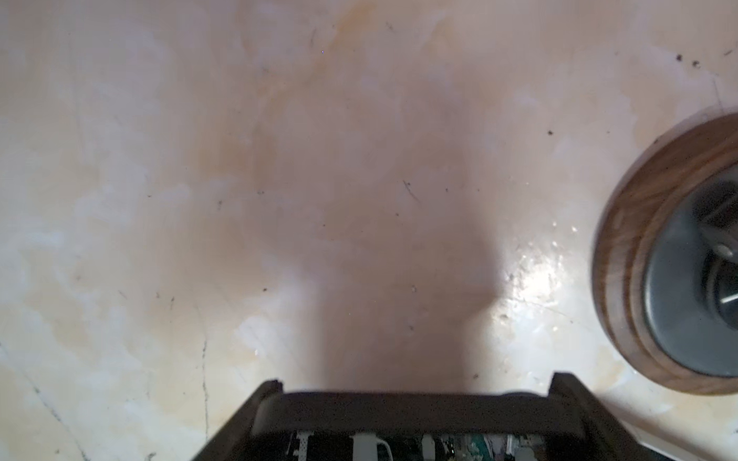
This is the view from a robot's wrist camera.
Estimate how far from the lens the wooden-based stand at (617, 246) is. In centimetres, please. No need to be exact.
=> 10 cm
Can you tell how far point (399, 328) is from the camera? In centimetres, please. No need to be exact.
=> 13 cm
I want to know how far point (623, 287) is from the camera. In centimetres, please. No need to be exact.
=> 10 cm
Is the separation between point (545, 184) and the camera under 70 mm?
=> Nope
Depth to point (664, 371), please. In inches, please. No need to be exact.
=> 4 in
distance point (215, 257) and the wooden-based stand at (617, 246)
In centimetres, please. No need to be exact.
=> 13 cm
